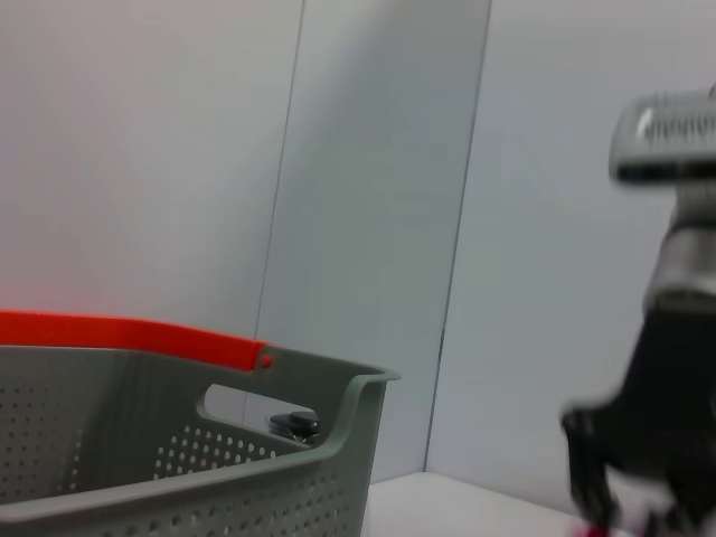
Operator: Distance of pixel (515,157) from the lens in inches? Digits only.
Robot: 37.7
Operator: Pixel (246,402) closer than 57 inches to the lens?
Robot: yes
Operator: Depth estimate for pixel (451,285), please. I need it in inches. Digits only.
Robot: 38.6
